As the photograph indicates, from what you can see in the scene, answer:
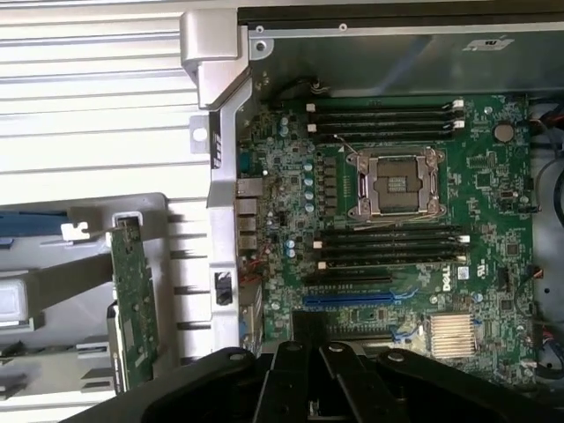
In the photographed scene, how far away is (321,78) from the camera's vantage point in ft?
1.027

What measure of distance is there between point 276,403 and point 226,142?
171 mm

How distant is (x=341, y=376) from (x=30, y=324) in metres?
0.390

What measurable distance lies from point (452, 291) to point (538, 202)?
4.71 inches

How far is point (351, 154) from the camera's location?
356mm

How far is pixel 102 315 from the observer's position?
14.67 inches

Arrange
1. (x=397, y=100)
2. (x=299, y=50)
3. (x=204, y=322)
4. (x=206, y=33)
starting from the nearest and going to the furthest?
(x=206, y=33) → (x=299, y=50) → (x=397, y=100) → (x=204, y=322)

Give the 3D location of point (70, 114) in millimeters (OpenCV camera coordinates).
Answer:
(-231, -110, 377)

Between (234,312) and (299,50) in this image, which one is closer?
(234,312)

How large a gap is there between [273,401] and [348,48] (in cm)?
22.4

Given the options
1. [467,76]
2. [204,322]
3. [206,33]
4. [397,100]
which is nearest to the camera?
[206,33]

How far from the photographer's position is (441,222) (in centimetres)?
36.0

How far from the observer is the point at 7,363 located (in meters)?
0.370

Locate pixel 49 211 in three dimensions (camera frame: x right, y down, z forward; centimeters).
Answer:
(-21.6, -0.4, 32.0)

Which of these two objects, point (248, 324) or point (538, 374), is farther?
point (538, 374)

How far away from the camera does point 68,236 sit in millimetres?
253

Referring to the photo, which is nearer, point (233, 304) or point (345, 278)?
point (233, 304)

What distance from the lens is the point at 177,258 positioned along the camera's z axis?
38.0cm

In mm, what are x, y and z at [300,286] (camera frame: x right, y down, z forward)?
(18, 74, 359)

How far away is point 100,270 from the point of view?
351 mm

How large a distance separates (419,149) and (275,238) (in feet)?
0.570

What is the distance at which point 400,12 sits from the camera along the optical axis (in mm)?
207

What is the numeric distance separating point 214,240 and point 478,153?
0.298 metres
